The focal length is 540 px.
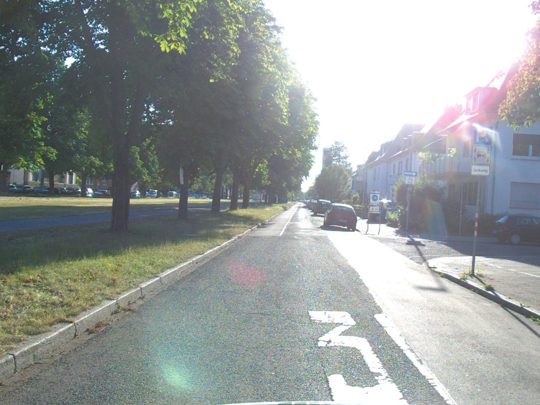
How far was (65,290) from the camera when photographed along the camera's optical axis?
25.5 ft

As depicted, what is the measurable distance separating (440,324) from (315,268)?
5.19 metres

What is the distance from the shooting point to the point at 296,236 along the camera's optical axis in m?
24.1

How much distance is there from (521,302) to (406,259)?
7.02 metres

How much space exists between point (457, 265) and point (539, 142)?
68.2 ft

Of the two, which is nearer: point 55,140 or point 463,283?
point 463,283

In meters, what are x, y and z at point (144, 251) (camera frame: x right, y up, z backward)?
(-2.95, -1.10, -13.02)

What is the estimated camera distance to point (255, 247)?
1809 cm

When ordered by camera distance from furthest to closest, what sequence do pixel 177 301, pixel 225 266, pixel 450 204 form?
pixel 450 204
pixel 225 266
pixel 177 301

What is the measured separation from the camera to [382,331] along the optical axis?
6.80m

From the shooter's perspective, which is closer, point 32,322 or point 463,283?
point 32,322

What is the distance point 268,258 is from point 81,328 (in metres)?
8.60

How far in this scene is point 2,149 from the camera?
55.3 metres

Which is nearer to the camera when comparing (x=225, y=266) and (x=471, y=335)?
(x=471, y=335)

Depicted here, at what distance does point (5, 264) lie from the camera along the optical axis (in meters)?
9.30

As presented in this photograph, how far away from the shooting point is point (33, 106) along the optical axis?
13980 mm

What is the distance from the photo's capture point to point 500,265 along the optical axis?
1517 cm

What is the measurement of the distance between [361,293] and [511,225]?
19978 millimetres

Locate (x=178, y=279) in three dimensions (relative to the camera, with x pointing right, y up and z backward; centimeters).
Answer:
(-178, -144, -1069)

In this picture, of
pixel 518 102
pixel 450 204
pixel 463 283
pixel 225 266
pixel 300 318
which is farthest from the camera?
pixel 450 204

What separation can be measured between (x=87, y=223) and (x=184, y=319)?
1510 cm

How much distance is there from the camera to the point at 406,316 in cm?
771

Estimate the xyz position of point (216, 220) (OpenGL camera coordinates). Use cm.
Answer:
(-286, -92, -2921)
